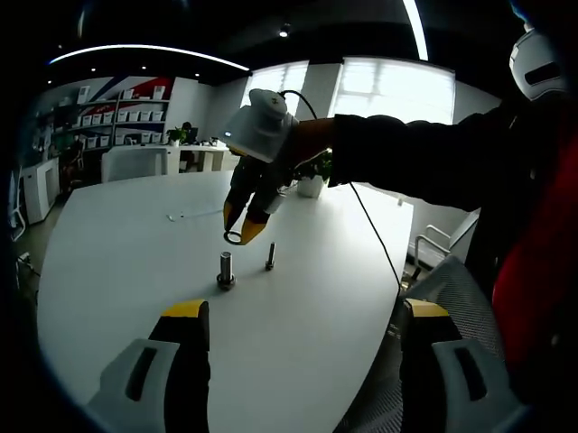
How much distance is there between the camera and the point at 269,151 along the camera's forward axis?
7.56 inches

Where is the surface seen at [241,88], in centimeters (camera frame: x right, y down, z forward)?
(-147.3, -330.7, 377.2)

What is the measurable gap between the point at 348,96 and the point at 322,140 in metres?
2.999

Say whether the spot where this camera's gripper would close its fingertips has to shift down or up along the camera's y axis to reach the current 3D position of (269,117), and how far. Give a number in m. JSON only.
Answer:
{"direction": "up", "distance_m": 0.162}

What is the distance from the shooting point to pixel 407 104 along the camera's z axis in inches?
78.33

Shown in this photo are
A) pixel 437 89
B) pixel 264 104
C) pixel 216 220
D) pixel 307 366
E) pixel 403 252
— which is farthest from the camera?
pixel 437 89

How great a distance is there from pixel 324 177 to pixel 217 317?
2.722 feet

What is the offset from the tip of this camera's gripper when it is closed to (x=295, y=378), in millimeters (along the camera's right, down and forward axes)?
(-10, 142, 68)

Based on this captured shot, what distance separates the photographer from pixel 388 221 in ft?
3.243

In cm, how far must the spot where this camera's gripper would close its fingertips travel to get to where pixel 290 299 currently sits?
22.7

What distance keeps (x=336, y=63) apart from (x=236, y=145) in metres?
3.459

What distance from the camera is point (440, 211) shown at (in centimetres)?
196.0

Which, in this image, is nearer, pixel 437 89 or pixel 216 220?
pixel 216 220

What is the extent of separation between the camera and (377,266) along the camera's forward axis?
0.506 meters

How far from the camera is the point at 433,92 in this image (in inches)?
66.90

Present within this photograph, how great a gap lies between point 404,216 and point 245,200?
1259 mm

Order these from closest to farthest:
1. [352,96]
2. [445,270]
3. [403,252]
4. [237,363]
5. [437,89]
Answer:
[237,363] < [445,270] < [403,252] < [437,89] < [352,96]

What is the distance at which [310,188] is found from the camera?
3.231 feet

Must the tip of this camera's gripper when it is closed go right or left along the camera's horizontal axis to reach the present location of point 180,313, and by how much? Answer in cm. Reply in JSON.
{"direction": "left", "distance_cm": 6.3}

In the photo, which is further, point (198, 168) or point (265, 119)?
point (198, 168)

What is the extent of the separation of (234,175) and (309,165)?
26.33 inches

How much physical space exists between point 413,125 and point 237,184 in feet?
0.893

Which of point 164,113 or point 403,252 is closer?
point 403,252

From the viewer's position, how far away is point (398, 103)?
2065 mm

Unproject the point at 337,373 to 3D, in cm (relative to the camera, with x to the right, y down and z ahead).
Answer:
(5.1, 21.0, 19.9)

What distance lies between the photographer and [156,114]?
118.25 inches

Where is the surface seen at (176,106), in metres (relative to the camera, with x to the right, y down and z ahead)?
(-3.193, -2.947, 3.492)
